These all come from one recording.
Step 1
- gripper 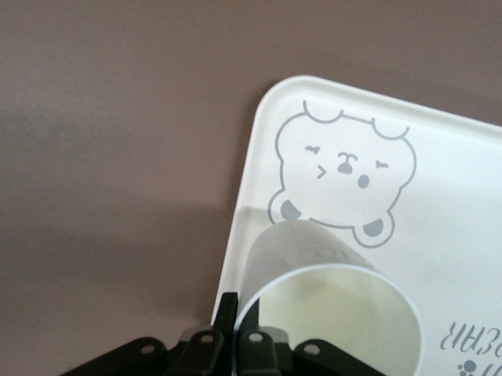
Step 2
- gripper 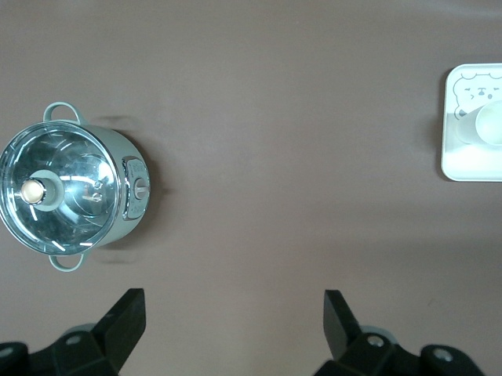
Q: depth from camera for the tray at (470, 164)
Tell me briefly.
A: Approximately 58.3 centimeters.
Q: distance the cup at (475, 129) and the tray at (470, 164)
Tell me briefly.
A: 8.4 centimeters or so.
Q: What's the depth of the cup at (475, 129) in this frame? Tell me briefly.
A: Estimated at 53.0 centimeters.
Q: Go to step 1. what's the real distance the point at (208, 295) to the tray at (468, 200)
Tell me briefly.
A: It comes to 20.2 centimeters.
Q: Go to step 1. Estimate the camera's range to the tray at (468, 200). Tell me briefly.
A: Roughly 24.6 centimeters from the viewpoint.
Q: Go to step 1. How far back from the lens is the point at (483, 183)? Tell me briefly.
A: 24.5 centimeters, roughly.
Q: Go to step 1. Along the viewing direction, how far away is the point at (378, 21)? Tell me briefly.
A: That's 23.1 centimeters.
